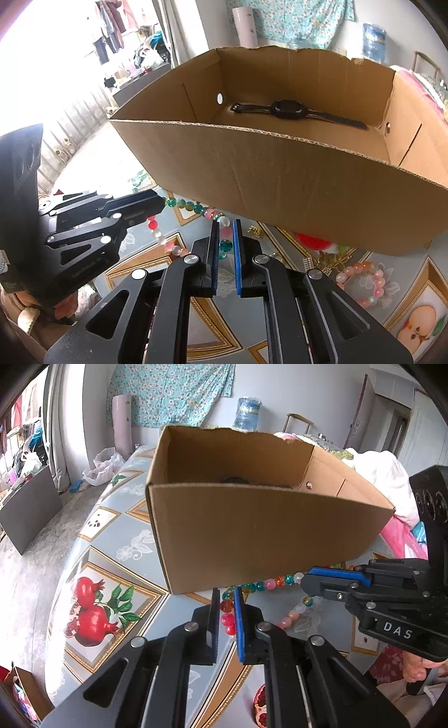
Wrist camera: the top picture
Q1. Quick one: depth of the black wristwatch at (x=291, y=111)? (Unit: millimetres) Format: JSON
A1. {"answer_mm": 253}

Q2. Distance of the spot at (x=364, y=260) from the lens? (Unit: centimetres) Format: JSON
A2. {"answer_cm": 12.7}

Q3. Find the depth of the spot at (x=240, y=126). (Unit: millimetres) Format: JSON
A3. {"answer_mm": 273}

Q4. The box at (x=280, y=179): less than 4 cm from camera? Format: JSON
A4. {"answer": false}

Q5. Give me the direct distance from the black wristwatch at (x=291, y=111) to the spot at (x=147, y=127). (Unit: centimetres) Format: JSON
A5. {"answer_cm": 23.0}

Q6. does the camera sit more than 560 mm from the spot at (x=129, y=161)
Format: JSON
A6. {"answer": false}

